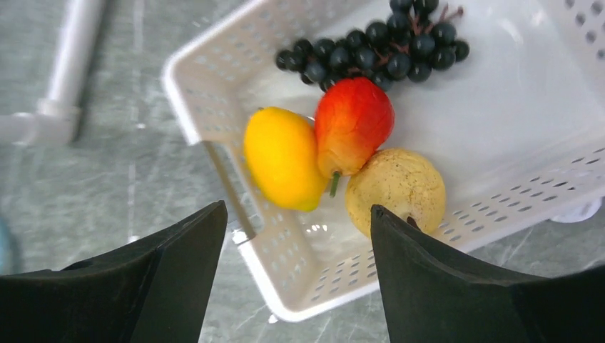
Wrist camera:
the white slotted basket at column 187, row 96 side-to-side offset (inches; use signs: + is left): 3.3
TCP to the white slotted basket at column 187, row 96 along tool axis (inches): 4.2
